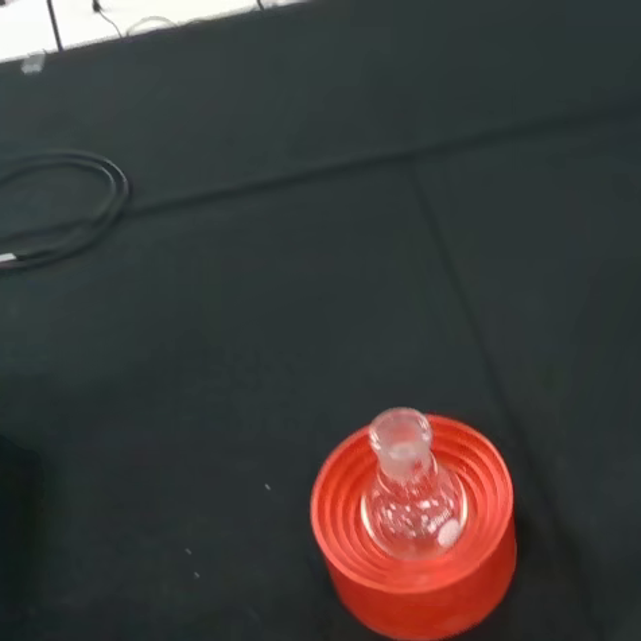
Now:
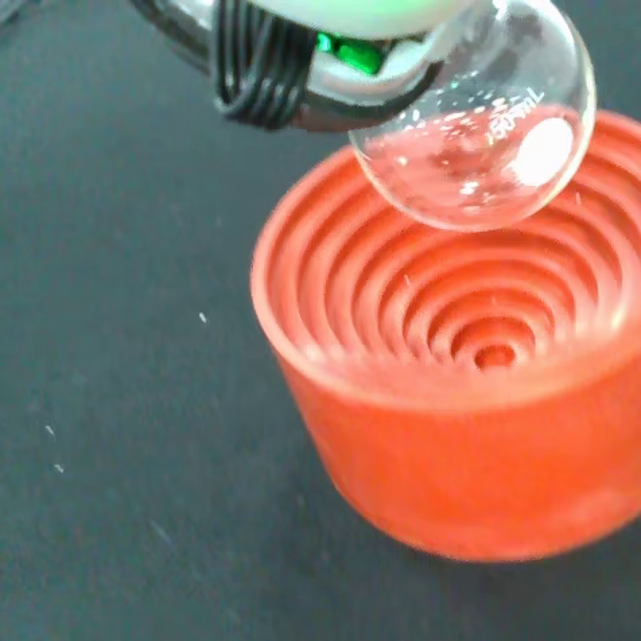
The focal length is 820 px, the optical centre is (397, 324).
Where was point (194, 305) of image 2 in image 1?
[261, 475]
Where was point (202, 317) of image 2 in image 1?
[267, 484]
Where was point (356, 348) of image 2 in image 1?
[356, 543]
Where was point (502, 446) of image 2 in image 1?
[416, 604]
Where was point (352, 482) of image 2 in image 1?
[349, 602]
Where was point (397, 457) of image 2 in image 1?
[372, 602]
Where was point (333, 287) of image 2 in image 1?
[346, 507]
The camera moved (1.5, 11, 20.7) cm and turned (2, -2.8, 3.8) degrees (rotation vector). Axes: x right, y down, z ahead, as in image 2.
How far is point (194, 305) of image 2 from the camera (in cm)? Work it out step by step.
In image 1: (261, 475)
Lens distortion: small
Corrected for the turn = (261, 475) rotated by (-2, 2.8, -3.8) degrees = (312, 511)
Shift in y = 511 - 305 = 206 px
Pixels from centre = 511 - 324 = 187 px
Depth = (focal length · move down - pixels from centre · move ahead) / shift = (820 · 11 - 187 · 20.7) / 206 = (9020 - 3870.9) / 206 = 5149.1 / 206 = 25.0 cm
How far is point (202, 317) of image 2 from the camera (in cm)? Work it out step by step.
In image 1: (267, 484)
Lens distortion: small
Corrected for the turn = (267, 484) rotated by (-2, 2.8, -3.8) degrees = (319, 520)
Shift in y = 520 - 317 = 203 px
Pixels from centre = 520 - 324 = 196 px
Depth = (focal length · move down - pixels from centre · move ahead) / shift = (820 · 11 - 196 · 20.7) / 203 = (9020 - 4057.2) / 203 = 4962.8 / 203 = 24.4 cm
